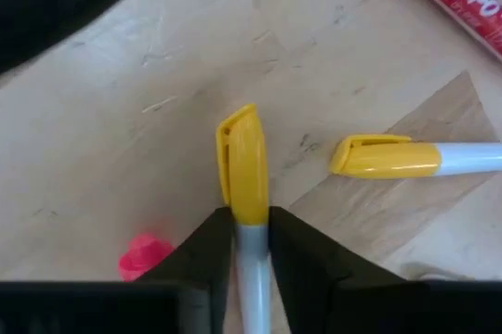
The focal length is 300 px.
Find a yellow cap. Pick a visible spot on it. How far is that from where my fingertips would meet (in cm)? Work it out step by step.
Where the fingertips would meet: at (252, 222), depth: about 11.0 cm
Yellow cap: at (372, 156), depth: about 10.1 cm
Ahead = object depth - fingertip depth = 10.1 - 11.0 = -0.9 cm
Right of the fingertips: about 4.0 cm
Down from the fingertips: about -2.4 cm
Distance = sqrt(ahead^2 + right^2 + down^2) = sqrt((-0.9)^2 + 4.0^2 + (-2.4)^2) = 4.8 cm
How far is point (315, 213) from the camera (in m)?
0.112
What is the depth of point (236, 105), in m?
0.098
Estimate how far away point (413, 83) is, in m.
0.107
